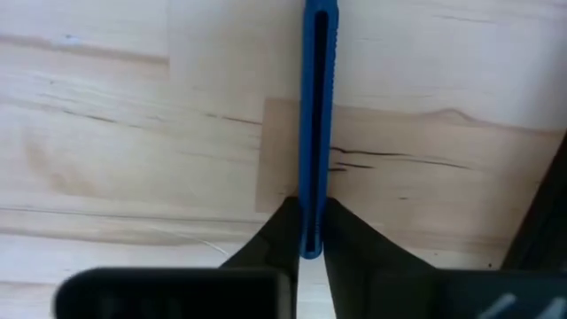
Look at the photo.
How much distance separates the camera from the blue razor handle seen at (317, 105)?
8.4cm
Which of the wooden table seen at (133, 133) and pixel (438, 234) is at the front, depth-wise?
The wooden table seen at (133, 133)
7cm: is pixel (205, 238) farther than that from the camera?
Yes
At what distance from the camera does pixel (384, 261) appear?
6.1cm
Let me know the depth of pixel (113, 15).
7.4cm
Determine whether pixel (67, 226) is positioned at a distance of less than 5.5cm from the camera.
No
